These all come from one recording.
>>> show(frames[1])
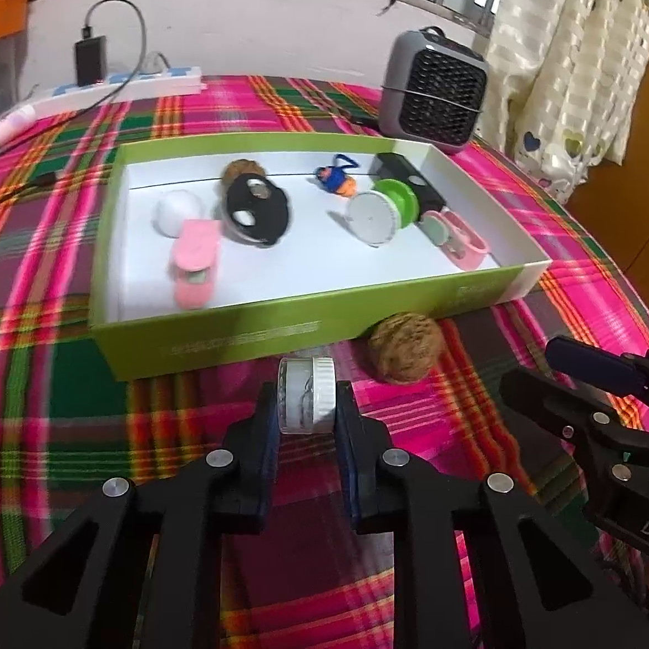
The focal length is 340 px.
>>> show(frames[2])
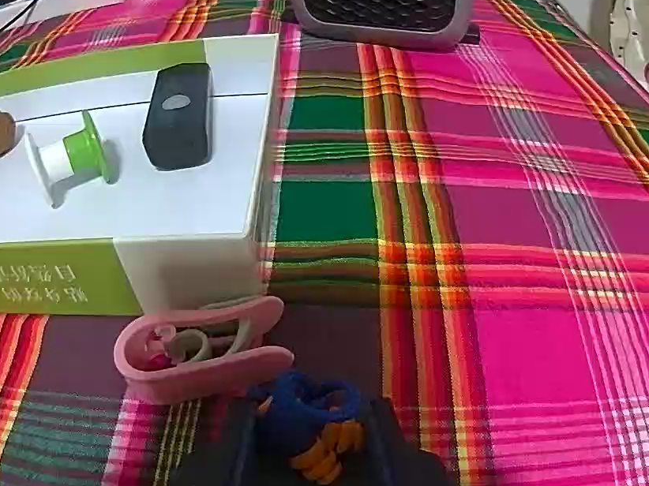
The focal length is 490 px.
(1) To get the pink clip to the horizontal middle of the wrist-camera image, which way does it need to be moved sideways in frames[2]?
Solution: Right.
